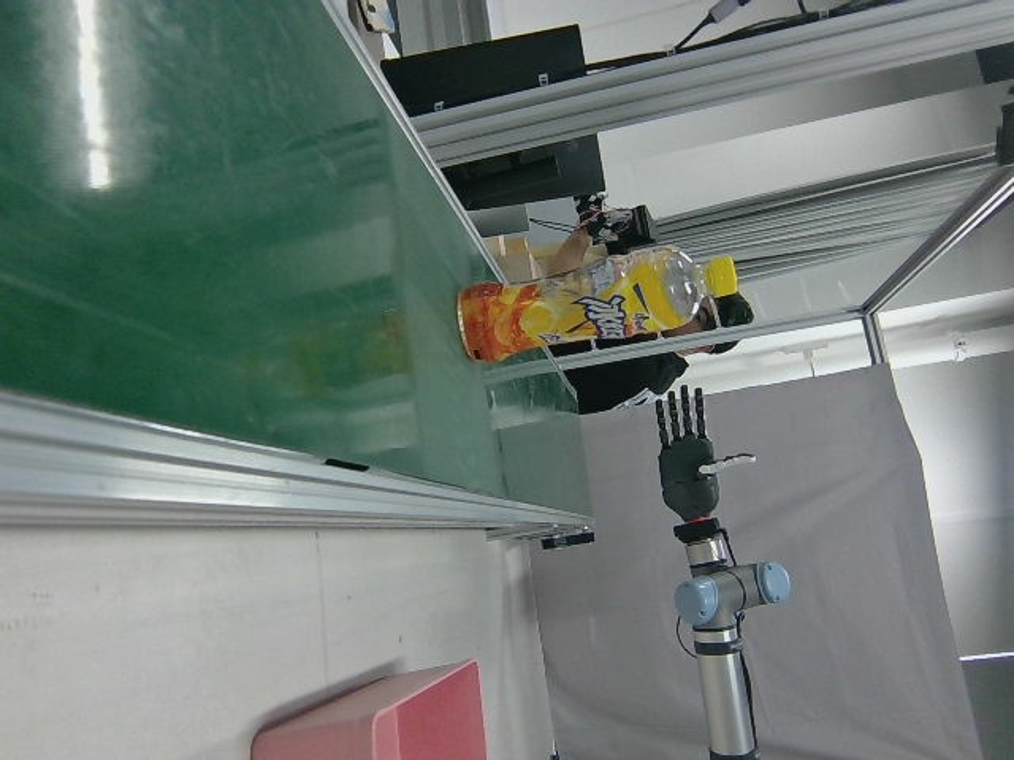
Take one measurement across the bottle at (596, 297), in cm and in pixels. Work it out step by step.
Physical size ≈ 6.0 cm
Edges: (591, 264), (604, 337)
Apparent size = √((604 - 591)² + (337 - 264)²) = 74 px
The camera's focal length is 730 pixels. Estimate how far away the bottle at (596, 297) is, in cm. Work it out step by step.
Distance = focal length · physical size / apparent size = 730 · 6.0 / 74 = 59.2 cm
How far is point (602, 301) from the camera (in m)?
0.574
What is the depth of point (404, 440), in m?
0.398
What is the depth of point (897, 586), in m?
1.657
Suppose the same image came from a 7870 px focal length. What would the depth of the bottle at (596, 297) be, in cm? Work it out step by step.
Distance = focal length · physical size / apparent size = 7870 · 6.0 / 74 = 638.1 cm
